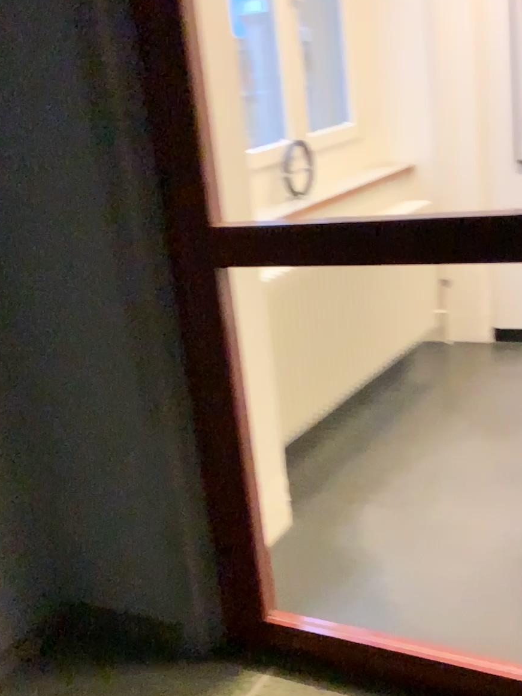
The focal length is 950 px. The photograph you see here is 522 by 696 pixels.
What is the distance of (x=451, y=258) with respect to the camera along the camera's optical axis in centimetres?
175

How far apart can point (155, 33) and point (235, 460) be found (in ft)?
3.14

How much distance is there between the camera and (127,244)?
2133 mm

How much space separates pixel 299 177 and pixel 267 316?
107 centimetres

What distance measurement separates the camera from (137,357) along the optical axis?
7.18ft

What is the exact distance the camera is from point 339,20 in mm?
4537

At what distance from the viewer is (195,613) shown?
7.84 ft

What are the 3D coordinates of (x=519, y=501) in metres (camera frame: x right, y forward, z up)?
(0.81, 3.00, -0.48)

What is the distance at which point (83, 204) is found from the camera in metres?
2.15

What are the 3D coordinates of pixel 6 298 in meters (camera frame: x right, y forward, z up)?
(-0.63, 2.37, 0.12)

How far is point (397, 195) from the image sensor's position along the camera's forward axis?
4471 mm

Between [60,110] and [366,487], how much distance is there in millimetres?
1722

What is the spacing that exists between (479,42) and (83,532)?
2924mm

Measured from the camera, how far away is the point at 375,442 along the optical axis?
362 centimetres

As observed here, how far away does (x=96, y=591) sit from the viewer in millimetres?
2531

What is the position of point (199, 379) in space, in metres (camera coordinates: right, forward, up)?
(-0.14, 2.18, -0.07)
